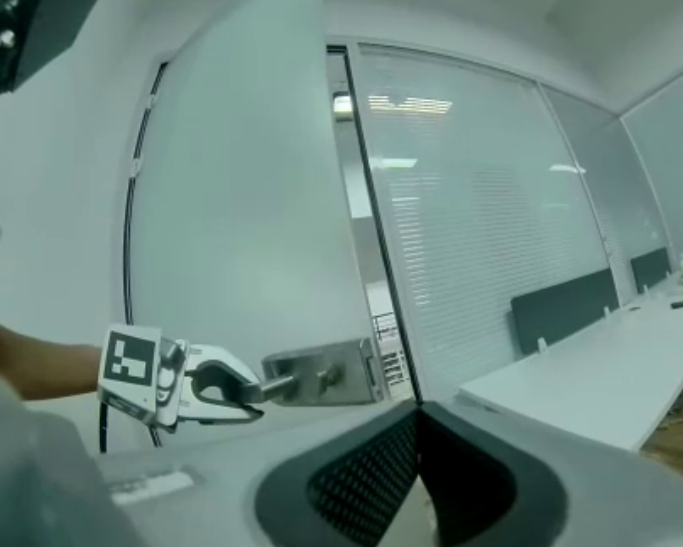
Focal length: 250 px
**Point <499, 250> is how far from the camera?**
About 856 millimeters.

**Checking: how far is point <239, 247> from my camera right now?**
About 815 millimeters.

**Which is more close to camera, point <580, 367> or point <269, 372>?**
Point <269, 372>.

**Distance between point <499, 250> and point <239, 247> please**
About 927 millimeters.

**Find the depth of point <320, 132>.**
About 902 millimeters.

